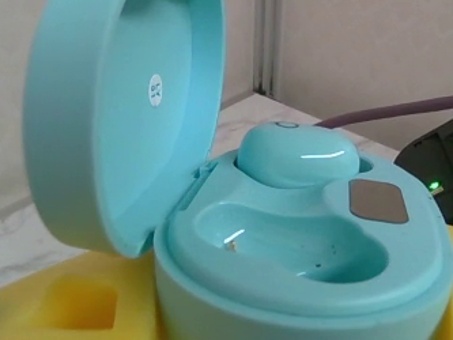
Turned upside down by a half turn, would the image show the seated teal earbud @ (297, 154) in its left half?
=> Yes.
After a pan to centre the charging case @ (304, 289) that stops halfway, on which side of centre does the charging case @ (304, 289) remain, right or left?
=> Right.
